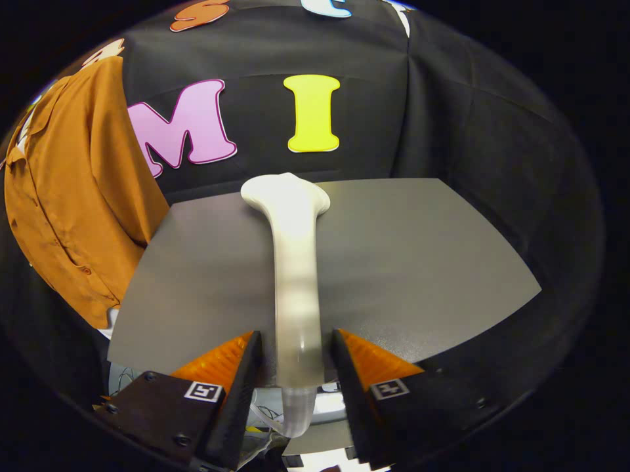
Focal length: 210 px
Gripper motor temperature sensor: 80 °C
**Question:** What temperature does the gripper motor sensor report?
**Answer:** 80 °C

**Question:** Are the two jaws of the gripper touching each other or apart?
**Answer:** The two jaws are apart.

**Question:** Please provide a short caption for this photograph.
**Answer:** Gripper and pale object before colourful letters

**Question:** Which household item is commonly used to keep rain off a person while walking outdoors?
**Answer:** An umbrella

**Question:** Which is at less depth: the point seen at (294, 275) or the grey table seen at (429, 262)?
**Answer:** The point seen at (294, 275).

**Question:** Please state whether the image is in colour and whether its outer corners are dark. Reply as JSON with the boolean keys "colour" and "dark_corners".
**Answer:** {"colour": true, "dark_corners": true}

